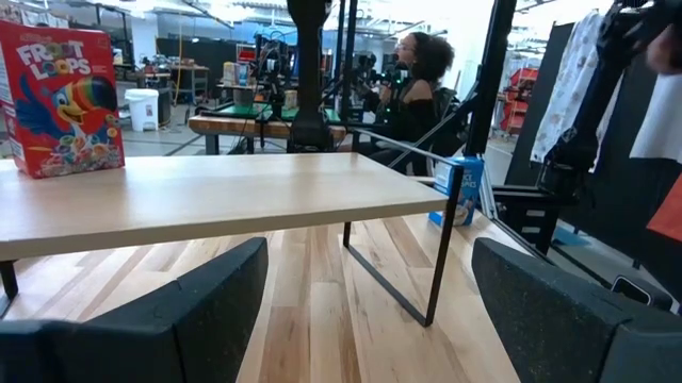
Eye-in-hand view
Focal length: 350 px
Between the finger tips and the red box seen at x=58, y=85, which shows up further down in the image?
the finger tips
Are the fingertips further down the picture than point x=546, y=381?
nope
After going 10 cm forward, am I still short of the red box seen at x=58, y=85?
yep
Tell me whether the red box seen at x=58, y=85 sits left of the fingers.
yep
